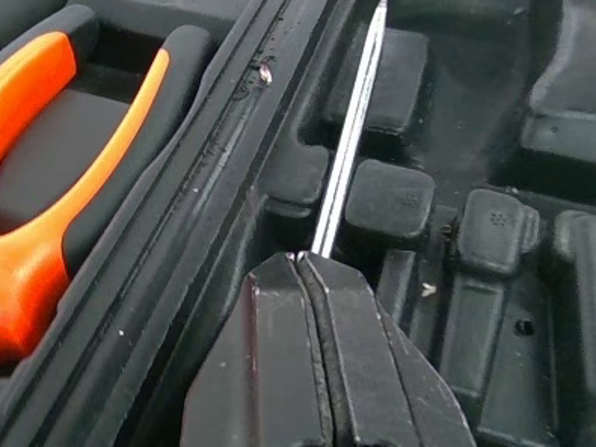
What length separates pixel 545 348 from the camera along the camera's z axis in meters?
0.115

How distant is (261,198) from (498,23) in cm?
11.2

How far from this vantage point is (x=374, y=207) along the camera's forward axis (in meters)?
0.125

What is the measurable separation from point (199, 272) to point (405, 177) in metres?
0.050

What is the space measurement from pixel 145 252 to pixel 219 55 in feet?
0.197

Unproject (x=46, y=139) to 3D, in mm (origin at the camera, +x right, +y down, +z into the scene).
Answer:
(-60, -20, 139)

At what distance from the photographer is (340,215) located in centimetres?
12.6

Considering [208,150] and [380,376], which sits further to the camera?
[208,150]

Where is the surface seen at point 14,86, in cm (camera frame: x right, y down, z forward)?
(-6.9, -3.4, 14.1)

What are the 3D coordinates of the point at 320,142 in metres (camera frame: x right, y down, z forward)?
(0.005, -0.020, 0.149)

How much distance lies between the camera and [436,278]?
0.121 metres

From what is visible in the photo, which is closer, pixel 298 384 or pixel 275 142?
pixel 298 384

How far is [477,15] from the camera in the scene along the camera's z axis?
0.195 m

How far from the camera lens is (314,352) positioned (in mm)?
67

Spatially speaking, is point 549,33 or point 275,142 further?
point 549,33

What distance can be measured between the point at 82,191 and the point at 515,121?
106 mm

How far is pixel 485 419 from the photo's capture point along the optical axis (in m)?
0.107

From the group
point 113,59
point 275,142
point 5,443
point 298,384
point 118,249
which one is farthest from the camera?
point 113,59

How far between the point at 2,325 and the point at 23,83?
0.228ft

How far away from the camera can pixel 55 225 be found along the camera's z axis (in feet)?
0.373

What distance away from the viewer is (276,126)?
0.138 m

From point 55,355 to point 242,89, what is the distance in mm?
75

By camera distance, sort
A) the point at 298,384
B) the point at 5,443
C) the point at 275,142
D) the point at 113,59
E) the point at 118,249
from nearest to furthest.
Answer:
the point at 298,384
the point at 5,443
the point at 118,249
the point at 275,142
the point at 113,59
